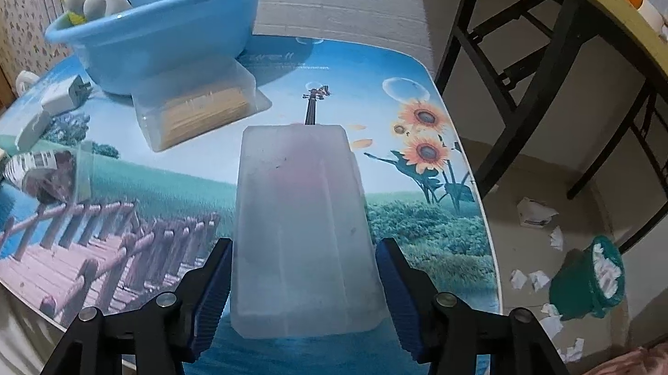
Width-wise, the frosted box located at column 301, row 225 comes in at 3 in.
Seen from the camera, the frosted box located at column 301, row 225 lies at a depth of 5 in.
